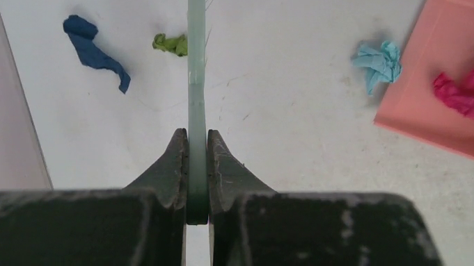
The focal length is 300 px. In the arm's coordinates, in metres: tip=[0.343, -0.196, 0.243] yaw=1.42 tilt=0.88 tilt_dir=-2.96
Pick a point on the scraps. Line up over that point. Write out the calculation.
Scraps: at (93, 52)
Where the gripper would land: (274, 102)
Error right in the picture ≈ -0.262 m
Error up in the picture ≈ 0.071 m
Picture right, in the arm's axes = (cos(yaw), sin(yaw)) = (cos(1.42), sin(1.42)) = (0.150, 0.989)
Picture up, in the arm's axes = (-sin(yaw), cos(yaw)) = (-0.989, 0.150)
Move = error right × picture right + error up × picture up = -0.262 × (0.150, 0.989) + 0.071 × (-0.989, 0.150) = (-0.110, -0.248) m
New position = tip + move = (0.343, -0.196) + (-0.110, -0.248) = (0.233, -0.444) m
Length of the move = √((-0.110)² + (-0.248)²) = 0.271 m
Lined up already (within 0.02 m)? 0.271 ≥ 0.02, so no
